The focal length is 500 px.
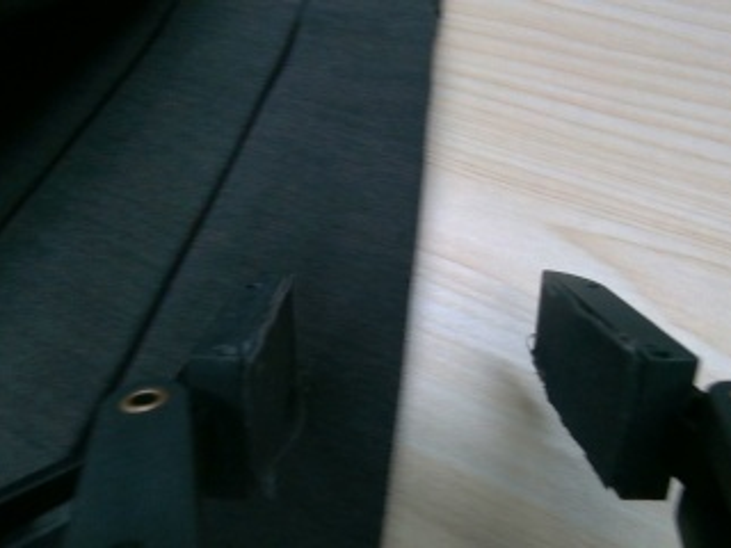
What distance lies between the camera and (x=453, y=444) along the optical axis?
4.18 inches

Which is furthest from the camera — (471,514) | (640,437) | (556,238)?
(556,238)

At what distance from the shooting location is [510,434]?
0.350ft

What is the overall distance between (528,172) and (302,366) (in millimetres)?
86

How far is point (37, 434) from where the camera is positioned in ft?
0.342

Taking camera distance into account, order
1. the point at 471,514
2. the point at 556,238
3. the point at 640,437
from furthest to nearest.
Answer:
the point at 556,238 > the point at 471,514 > the point at 640,437

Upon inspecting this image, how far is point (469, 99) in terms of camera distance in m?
0.160

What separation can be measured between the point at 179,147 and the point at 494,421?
4.43 inches

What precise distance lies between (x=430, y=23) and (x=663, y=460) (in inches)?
5.83

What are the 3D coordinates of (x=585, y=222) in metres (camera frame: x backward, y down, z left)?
(-0.135, -0.014, -0.060)

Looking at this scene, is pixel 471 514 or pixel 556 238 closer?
pixel 471 514

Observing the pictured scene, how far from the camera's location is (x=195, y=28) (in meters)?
0.168

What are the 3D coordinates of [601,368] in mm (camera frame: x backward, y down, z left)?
(-75, 14, -36)

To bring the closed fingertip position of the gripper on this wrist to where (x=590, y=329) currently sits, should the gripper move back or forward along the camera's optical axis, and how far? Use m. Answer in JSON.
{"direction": "back", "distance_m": 0.034}

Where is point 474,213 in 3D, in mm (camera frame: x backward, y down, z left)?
(-138, -17, -30)

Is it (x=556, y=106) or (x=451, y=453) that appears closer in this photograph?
(x=451, y=453)

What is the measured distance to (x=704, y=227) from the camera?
132mm

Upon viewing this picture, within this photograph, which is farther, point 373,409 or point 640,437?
point 373,409

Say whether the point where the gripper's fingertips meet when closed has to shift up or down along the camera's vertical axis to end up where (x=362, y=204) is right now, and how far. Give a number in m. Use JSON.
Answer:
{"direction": "up", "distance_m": 0.027}

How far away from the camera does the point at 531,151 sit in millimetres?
148

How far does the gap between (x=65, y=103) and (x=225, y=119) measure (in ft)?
0.163

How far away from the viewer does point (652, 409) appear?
6.8 cm

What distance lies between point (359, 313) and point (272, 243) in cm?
3.0

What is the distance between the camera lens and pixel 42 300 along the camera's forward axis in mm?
119

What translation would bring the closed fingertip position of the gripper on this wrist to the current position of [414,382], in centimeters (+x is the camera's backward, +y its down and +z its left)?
(-0.1, 1.6, -0.1)

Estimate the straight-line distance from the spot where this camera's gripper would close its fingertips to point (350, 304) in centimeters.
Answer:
1.6

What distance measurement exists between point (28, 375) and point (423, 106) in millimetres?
125
